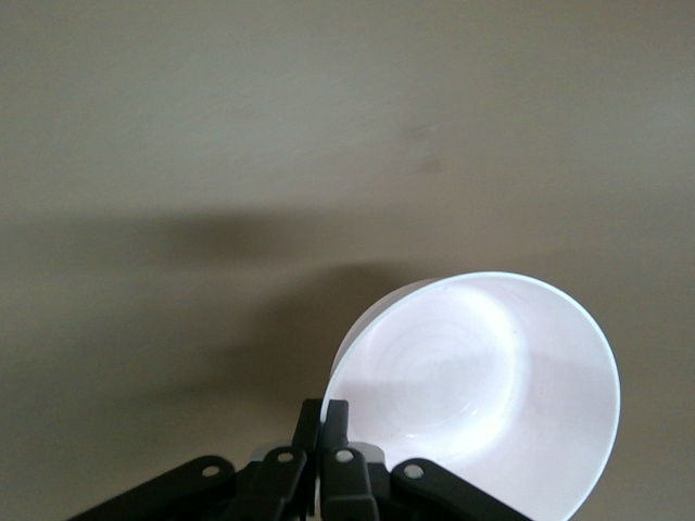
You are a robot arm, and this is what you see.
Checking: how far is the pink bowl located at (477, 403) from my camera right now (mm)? The pink bowl located at (477, 403) sits about 202 mm away.
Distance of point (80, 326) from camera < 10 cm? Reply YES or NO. NO
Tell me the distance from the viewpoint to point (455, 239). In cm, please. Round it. 27 cm from the camera.
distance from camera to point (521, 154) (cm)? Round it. Its depth is about 26 cm.
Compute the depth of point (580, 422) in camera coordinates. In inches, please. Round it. 7 in from the camera.
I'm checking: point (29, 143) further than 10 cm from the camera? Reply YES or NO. YES
